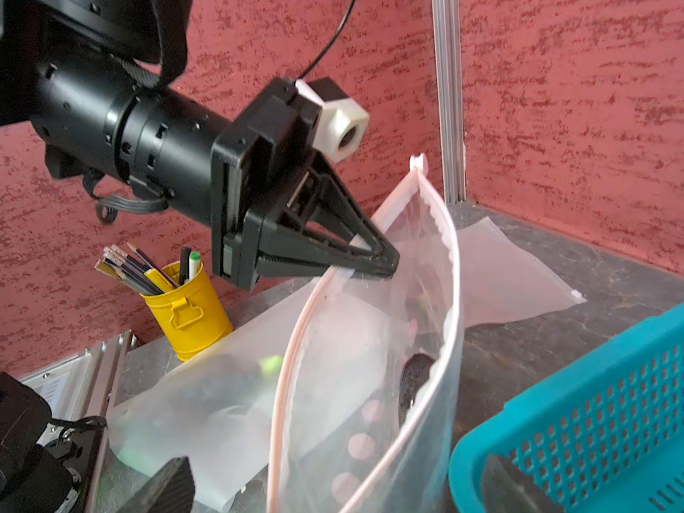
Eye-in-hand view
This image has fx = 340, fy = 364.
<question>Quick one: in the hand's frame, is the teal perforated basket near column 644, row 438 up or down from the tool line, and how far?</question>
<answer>Down by 12.6 cm</answer>
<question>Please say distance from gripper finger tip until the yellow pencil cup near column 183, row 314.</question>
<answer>Around 43.0 cm</answer>
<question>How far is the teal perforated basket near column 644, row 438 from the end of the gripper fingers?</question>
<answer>Around 29.3 cm</answer>
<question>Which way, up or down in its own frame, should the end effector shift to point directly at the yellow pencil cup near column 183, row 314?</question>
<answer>Down</answer>
